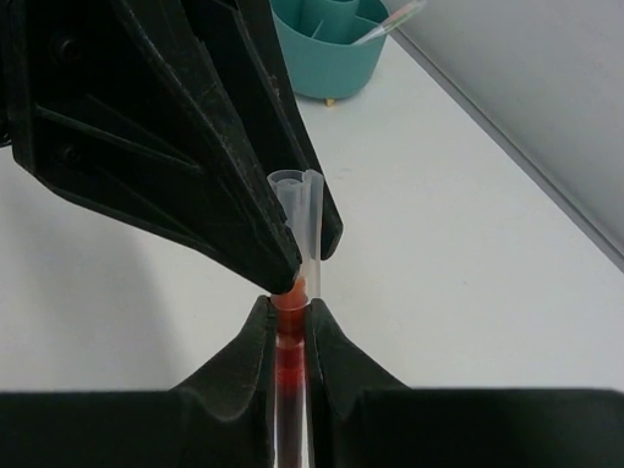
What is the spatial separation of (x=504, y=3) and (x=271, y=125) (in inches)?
24.87

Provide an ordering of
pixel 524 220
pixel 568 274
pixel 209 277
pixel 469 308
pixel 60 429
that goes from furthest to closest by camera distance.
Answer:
pixel 524 220
pixel 568 274
pixel 469 308
pixel 209 277
pixel 60 429

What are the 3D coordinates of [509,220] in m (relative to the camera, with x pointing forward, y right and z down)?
(0.552, 0.224, -0.015)

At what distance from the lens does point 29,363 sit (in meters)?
0.366

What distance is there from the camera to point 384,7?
23.24 inches

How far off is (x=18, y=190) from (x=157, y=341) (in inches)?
8.27

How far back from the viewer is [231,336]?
1.352 feet

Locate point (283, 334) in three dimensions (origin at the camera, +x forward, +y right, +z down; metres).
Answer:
(0.130, -0.008, 0.027)

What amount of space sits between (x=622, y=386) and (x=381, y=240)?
0.264 m

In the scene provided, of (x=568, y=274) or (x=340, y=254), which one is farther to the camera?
(x=568, y=274)

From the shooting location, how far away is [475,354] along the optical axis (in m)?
0.446

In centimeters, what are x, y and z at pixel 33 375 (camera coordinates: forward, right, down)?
(36.1, -21.5, 11.0)

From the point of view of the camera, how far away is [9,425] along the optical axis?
0.032 meters

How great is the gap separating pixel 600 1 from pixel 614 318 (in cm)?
34.9

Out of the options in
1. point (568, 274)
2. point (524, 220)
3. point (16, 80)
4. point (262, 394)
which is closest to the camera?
point (262, 394)

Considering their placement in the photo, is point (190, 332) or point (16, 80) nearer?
point (16, 80)

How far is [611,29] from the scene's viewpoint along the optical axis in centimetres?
54.3

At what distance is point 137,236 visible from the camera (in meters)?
0.448

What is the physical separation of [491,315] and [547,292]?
0.253 ft

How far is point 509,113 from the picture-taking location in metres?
0.681

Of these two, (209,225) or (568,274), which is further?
(568,274)

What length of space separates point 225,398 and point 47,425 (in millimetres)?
45

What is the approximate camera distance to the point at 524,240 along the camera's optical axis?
539 millimetres
